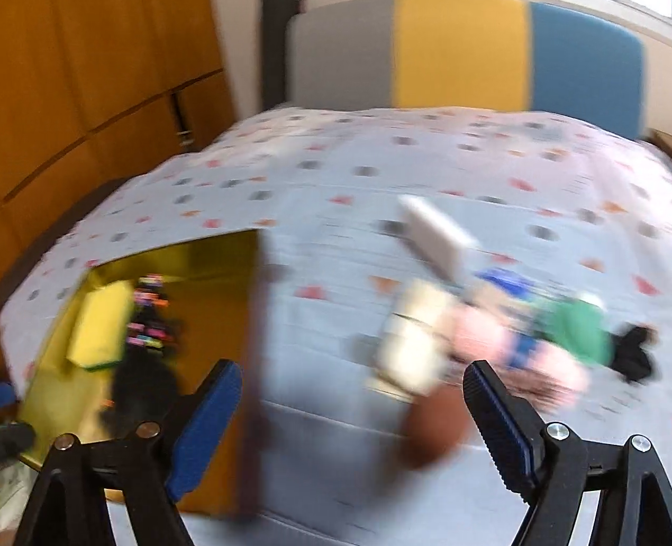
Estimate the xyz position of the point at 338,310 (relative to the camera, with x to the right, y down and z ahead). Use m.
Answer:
(0.003, 0.036, 0.313)

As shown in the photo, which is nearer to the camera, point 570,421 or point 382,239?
point 570,421

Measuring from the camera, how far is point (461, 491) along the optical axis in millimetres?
179

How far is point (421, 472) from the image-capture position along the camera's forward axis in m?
0.20

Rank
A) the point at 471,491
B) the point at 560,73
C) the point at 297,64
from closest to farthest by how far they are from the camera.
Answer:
the point at 471,491
the point at 560,73
the point at 297,64

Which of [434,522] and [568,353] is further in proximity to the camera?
[568,353]

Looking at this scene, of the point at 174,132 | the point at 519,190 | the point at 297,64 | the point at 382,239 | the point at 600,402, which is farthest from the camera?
the point at 174,132

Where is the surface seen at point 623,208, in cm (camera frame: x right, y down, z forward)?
(42.3, -9.7, 33.5)

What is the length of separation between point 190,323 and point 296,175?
0.32m

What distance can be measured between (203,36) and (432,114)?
111.9 centimetres

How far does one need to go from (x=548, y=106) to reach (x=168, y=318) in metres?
0.97

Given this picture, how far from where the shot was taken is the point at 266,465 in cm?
20.9

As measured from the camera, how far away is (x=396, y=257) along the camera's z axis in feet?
1.18

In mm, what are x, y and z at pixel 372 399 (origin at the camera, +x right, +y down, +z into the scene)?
(28, 100, 244)

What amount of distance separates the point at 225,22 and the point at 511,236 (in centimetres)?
155.6

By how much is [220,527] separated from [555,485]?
0.23 m

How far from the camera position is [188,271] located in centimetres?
37.3

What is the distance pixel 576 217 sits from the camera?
14.46 inches

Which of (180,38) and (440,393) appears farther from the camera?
(180,38)

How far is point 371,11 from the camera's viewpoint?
29.38 inches

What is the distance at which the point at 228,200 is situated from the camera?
514 mm

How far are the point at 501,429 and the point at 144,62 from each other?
1.41m

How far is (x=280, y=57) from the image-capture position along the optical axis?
1006 millimetres
